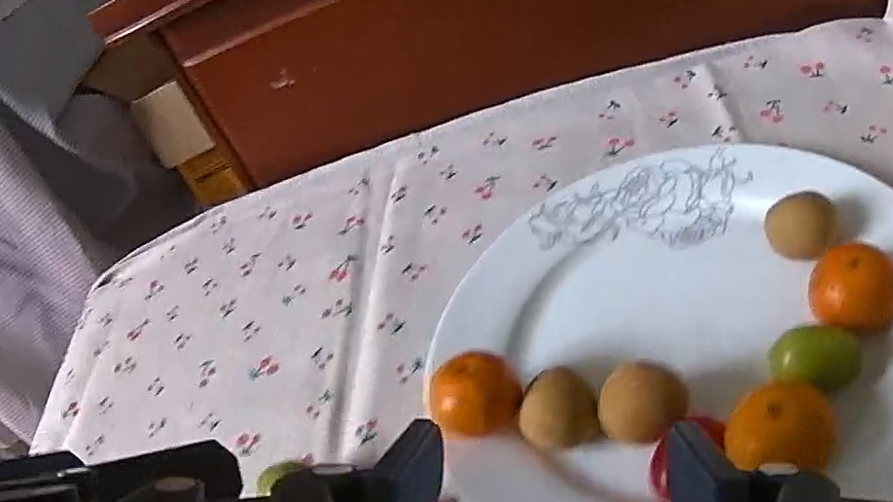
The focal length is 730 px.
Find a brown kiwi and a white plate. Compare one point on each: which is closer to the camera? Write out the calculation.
Brown kiwi: at (644, 401), depth ~ 22.9 cm
White plate: at (644, 260), depth ~ 30.1 cm
Comparison: 22.9 < 30.1
Closer: brown kiwi
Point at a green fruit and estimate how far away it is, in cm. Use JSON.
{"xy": [822, 357], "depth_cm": 21.8}
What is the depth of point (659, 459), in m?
0.221
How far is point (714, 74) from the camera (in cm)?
38.1
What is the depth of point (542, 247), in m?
0.316
